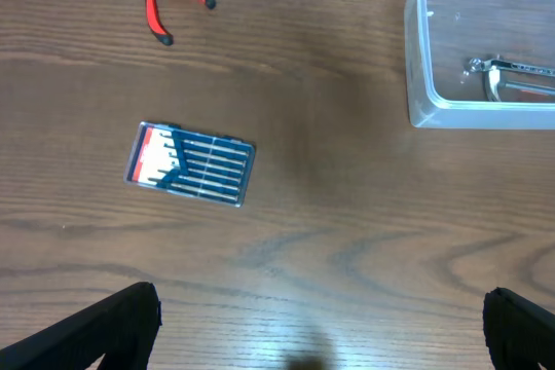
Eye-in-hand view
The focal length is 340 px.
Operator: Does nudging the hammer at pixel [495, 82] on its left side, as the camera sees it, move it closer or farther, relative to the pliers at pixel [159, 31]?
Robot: farther
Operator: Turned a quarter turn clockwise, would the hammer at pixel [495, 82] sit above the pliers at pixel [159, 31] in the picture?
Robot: no
